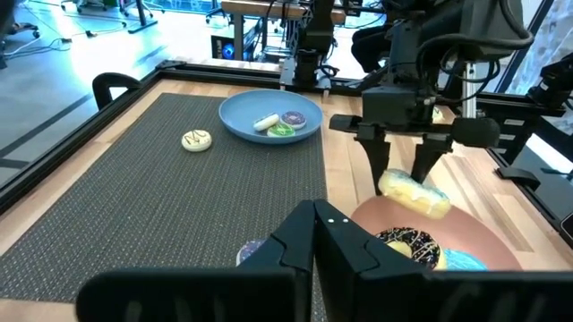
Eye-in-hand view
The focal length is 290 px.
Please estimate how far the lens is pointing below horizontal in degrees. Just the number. 36
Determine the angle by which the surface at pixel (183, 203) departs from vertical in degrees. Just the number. 89
